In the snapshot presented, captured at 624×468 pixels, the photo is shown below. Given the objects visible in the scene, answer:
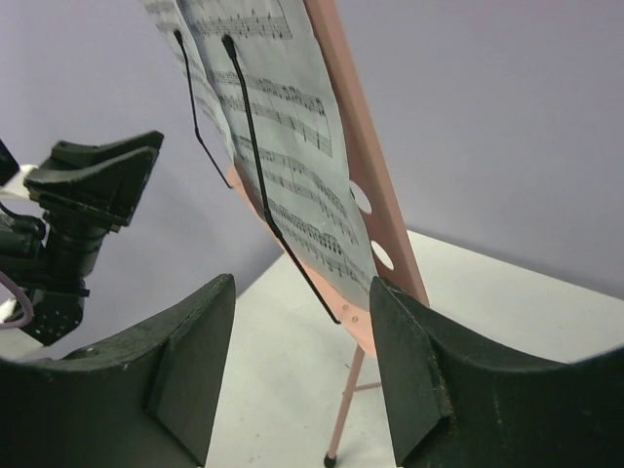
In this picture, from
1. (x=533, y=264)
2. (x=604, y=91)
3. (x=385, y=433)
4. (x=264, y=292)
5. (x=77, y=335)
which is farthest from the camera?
(x=264, y=292)

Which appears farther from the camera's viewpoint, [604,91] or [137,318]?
[137,318]

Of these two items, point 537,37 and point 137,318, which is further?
point 137,318

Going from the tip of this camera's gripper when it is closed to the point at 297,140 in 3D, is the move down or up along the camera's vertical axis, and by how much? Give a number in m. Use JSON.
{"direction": "up", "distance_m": 0.068}

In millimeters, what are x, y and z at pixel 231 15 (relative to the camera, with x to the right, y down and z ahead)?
(-39, -109, 191)

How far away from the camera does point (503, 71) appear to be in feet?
1.725

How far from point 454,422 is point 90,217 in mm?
409

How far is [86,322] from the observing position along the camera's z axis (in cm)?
82.9

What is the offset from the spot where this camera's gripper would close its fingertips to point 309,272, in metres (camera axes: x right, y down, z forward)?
(0.003, 0.015, 0.172)

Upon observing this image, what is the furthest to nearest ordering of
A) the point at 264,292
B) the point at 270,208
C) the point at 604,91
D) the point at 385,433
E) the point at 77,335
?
1. the point at 264,292
2. the point at 77,335
3. the point at 385,433
4. the point at 604,91
5. the point at 270,208

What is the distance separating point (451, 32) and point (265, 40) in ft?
1.558

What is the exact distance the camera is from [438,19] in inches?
21.31

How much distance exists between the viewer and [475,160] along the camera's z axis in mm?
657

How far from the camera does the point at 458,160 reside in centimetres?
68.2

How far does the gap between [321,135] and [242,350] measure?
0.797 metres

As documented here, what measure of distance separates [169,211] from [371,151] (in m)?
0.813

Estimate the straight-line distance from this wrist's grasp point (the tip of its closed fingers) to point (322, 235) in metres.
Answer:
0.110

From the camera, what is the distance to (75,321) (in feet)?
1.502

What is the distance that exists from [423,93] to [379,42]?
0.111m

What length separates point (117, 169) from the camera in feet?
1.211

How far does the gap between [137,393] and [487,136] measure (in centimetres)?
65.5

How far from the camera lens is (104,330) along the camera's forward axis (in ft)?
2.822

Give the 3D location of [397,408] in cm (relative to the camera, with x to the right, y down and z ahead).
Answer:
(2.4, 4.8, 10.4)

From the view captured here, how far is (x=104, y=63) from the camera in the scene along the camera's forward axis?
73.3 centimetres

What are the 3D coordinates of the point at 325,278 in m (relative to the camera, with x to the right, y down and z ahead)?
(0.012, 0.036, 0.304)

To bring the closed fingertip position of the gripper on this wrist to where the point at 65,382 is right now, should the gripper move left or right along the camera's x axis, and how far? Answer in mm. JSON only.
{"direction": "left", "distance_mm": 26}
